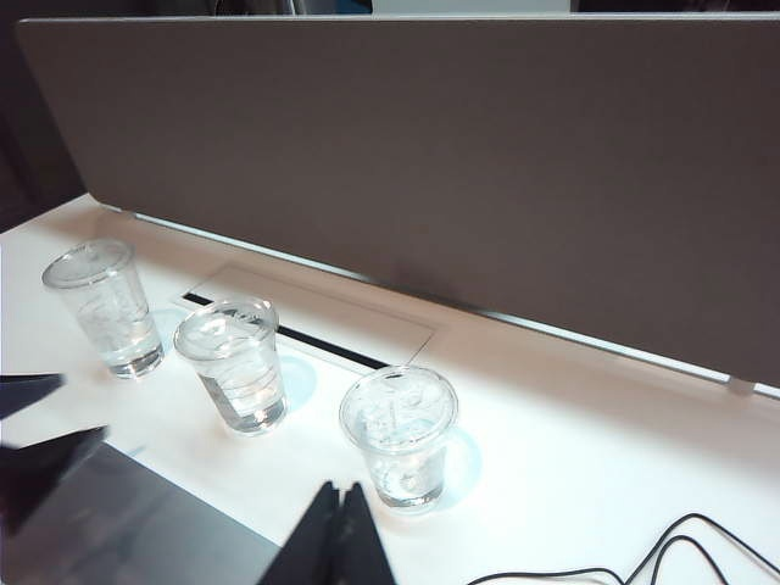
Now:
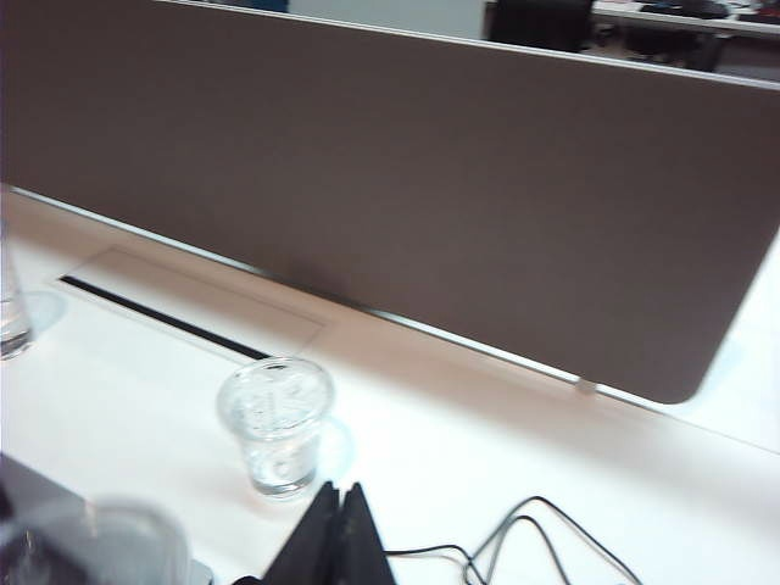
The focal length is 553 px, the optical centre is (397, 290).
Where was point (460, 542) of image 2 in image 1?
[610, 566]
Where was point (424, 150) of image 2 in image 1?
[539, 136]
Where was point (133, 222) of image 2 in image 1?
[247, 239]
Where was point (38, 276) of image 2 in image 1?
[164, 295]
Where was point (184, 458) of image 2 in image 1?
[310, 470]
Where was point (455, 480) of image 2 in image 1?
[596, 495]
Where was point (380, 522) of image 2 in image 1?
[517, 540]
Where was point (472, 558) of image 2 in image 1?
[626, 582]
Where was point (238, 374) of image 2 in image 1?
[358, 385]
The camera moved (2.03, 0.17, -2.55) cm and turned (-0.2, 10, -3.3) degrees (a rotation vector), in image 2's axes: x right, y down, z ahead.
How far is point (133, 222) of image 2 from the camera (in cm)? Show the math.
Same point in image 1: (247, 239)
Lens distortion: small
With the camera's turn undone = (247, 239) rotated by (0.2, -10, 3.3) degrees = (141, 222)
Parallax in x = 141 - 133 = 8 px, too small to triangulate
Estimated depth ≈ 85.6 cm
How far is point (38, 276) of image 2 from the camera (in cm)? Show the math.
Same point in image 1: (164, 295)
Lens distortion: small
With the camera's turn undone = (164, 295) rotated by (0.2, -10, 3.3) degrees = (40, 276)
Parallax in x = 40 - 38 = 2 px, too small to triangulate
Estimated depth ≈ 78.5 cm
